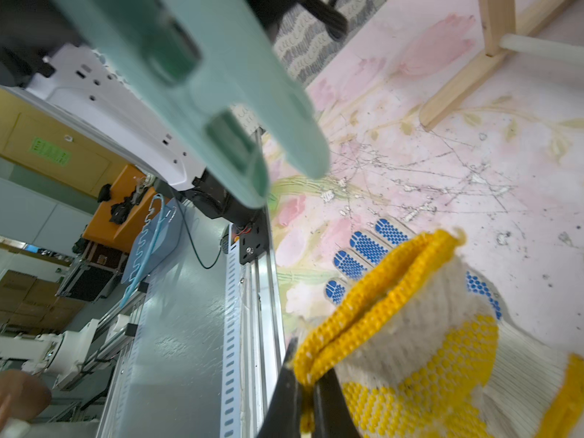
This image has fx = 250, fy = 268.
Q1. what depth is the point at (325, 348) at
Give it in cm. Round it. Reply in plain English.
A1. The point at (325, 348) sits about 7 centimetres away.

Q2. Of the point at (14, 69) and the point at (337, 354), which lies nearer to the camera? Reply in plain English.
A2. the point at (337, 354)

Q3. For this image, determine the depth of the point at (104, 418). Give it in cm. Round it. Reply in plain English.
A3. 59 centimetres, roughly.

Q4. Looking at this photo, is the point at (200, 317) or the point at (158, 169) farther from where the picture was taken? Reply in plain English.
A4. The point at (200, 317) is further away.

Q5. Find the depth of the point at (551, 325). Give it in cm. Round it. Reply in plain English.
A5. 17 centimetres.

